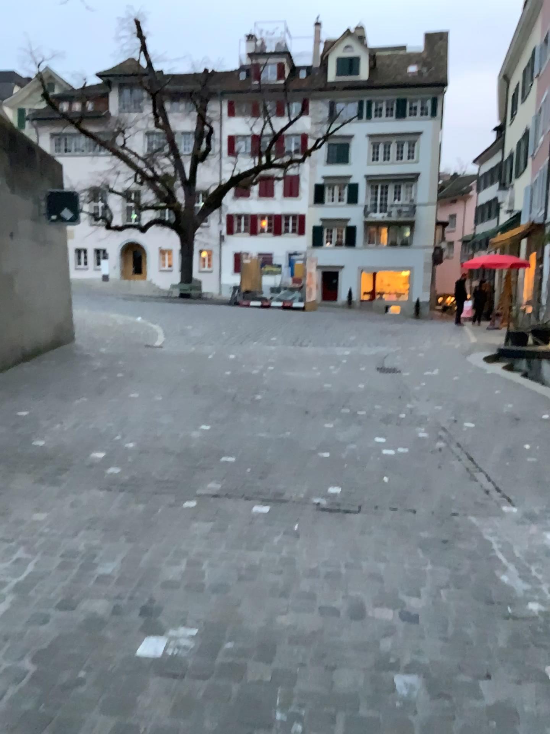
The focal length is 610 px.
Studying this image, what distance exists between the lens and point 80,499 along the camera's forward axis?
3.56 metres

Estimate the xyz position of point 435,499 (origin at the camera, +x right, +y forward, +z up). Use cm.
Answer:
(102, 388, -89)

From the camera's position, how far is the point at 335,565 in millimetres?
2875

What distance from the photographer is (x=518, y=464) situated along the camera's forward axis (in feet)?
15.4

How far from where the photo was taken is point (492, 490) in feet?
13.4

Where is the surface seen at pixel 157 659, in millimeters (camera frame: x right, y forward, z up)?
(-397, 2092, -1025)

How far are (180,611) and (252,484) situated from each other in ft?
5.27

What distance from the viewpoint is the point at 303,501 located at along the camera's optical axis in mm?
3711

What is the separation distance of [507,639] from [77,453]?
10.3 feet

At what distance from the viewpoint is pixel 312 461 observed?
4.55 metres

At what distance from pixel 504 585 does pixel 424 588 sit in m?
0.39

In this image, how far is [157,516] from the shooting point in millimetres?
3359

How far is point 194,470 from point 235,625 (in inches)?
76.8

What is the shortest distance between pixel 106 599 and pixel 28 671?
47 cm

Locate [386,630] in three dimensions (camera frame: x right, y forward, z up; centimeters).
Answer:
(43, 236, -104)

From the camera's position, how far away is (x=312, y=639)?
7.43 ft

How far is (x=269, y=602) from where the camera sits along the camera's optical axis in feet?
8.22
